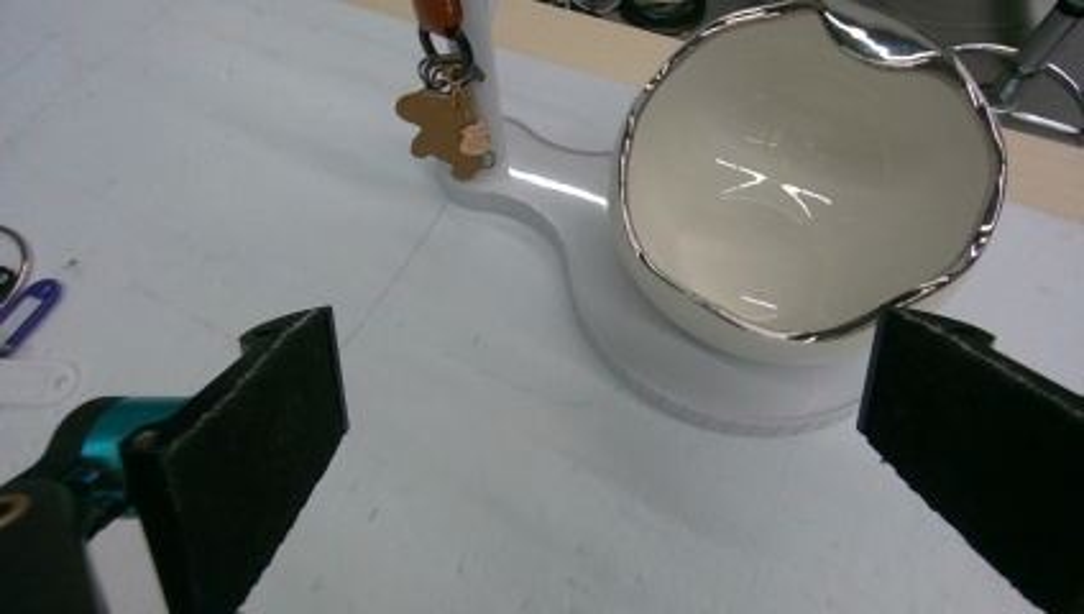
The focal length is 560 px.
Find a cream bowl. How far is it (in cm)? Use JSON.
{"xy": [806, 185], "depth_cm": 24.7}
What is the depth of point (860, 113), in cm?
21.2
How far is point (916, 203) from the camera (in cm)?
20.6
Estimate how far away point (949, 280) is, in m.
0.17
